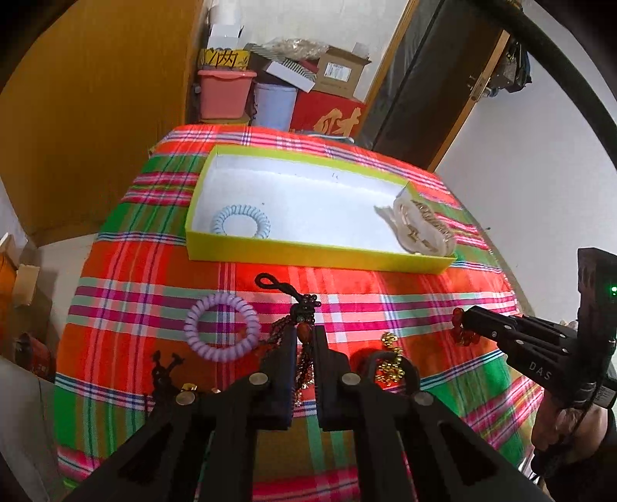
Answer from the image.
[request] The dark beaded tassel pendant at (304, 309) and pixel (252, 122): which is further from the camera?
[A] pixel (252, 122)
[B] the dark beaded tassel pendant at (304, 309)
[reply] A
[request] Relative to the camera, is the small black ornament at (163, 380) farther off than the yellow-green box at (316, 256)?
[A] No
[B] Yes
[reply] A
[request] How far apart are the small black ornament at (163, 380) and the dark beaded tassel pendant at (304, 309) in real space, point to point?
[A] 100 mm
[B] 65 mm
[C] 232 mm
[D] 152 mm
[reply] A
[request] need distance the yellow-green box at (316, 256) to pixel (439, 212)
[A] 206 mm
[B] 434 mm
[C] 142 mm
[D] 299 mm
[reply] D
